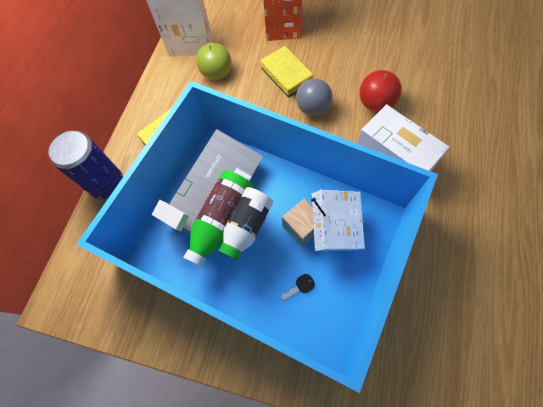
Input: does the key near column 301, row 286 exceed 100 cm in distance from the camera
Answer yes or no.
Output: no
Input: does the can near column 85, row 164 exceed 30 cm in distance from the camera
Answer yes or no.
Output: yes
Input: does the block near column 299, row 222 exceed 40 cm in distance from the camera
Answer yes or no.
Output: yes
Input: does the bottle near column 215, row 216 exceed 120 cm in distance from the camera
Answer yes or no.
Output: no
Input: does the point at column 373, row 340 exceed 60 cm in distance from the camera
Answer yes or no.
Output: no
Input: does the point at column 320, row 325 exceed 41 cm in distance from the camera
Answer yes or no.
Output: yes
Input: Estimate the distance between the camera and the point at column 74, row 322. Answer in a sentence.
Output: Seen from the camera, the point at column 74, row 322 lies at a depth of 56.5 cm.
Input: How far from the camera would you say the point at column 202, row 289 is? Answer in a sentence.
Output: In camera coordinates, the point at column 202, row 289 has a depth of 57.3 cm.
